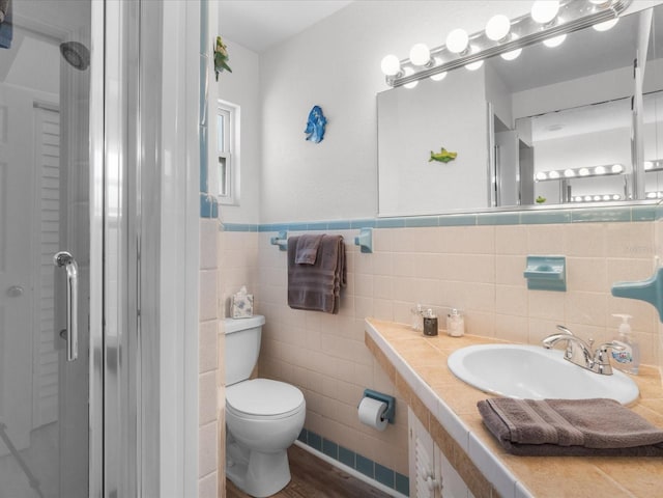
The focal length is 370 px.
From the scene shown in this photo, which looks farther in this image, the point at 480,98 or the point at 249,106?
the point at 249,106

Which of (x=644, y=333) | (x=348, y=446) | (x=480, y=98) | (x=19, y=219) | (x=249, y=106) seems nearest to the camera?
(x=19, y=219)

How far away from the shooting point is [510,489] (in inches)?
22.7

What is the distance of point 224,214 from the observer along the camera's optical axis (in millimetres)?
2350

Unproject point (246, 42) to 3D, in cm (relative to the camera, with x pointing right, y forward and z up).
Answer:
(-54, 235, 130)

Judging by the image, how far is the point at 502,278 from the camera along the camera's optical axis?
4.67 ft

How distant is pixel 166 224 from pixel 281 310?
1686mm

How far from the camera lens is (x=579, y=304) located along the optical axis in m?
1.26

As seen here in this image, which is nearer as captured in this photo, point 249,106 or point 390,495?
point 390,495

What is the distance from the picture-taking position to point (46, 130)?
26.5 inches

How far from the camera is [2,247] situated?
0.64m

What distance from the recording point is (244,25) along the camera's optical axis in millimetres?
2172

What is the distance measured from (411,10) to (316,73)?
63cm

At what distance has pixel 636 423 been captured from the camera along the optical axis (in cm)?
66

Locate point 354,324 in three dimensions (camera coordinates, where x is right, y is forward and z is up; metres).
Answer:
(0.12, 1.92, -0.39)

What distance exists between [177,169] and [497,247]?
1.21m

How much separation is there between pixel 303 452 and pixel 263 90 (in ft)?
7.38

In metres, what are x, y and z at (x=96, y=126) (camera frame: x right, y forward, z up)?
(-0.41, 0.66, 0.22)

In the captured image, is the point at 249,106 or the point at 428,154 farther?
the point at 249,106

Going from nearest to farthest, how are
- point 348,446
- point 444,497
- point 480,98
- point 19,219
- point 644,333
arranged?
point 19,219
point 444,497
point 644,333
point 480,98
point 348,446

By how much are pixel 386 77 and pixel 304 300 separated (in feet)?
3.85

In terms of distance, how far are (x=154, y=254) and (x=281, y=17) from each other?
1936mm

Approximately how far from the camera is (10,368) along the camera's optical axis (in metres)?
0.66
